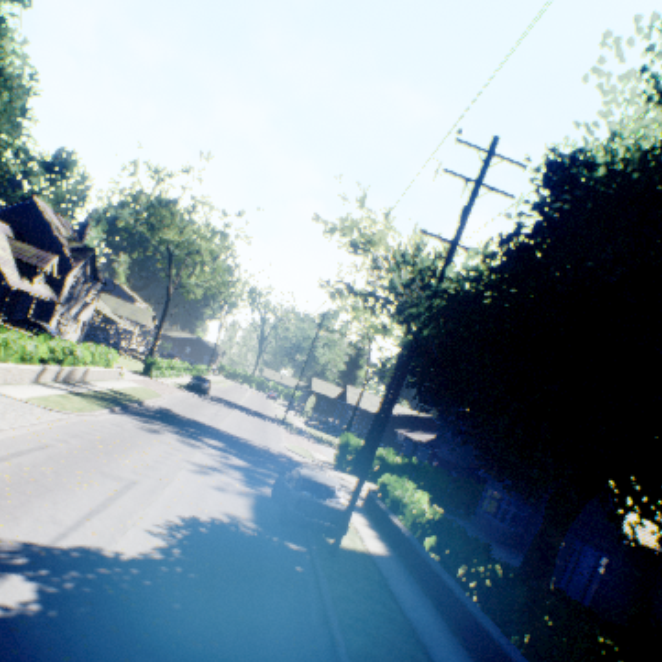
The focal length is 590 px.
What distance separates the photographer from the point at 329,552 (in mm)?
15478

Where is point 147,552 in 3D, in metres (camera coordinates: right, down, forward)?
(-3.58, 4.35, 10.68)

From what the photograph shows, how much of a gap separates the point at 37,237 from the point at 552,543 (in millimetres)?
48966

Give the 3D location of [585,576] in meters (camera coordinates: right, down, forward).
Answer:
(10.37, 10.28, 24.52)

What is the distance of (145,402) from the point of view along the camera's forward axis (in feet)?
108

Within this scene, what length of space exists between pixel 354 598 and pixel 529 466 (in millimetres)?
4864

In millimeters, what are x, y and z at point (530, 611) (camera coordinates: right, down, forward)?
(3983, 5725, 11802)

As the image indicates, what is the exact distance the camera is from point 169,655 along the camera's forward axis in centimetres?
741

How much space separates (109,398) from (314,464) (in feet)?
42.4

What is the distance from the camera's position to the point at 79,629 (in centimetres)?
710

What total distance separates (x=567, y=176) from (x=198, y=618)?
13.2 metres

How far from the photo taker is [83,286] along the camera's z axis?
181ft

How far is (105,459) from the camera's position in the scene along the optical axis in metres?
16.4

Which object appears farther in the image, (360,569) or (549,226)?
(360,569)

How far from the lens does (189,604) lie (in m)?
9.24

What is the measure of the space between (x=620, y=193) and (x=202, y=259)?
64.0m

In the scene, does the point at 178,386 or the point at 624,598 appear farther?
the point at 178,386

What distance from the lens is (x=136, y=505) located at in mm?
13354

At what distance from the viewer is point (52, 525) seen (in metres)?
10.1

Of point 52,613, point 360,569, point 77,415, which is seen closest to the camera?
point 52,613

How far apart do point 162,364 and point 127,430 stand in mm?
31176

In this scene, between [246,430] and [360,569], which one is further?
[246,430]

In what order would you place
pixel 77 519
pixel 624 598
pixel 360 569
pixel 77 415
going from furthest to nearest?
pixel 624 598, pixel 77 415, pixel 360 569, pixel 77 519
